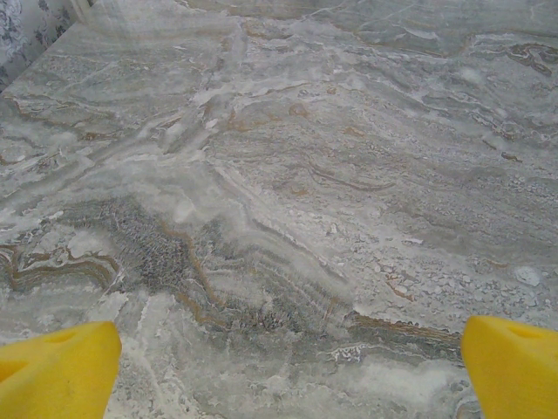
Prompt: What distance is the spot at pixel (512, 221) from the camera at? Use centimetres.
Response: Looks like 18.1 centimetres.

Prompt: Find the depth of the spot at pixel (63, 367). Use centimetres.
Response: 7.2 centimetres.

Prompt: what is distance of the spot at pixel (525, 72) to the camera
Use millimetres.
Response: It's 264 millimetres away.

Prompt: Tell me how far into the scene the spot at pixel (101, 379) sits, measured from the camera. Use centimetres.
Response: It's 8.6 centimetres away.

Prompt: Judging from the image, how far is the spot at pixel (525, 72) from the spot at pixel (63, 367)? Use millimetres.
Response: Estimated: 335 millimetres.

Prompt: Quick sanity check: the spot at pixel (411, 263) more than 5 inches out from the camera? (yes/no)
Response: yes

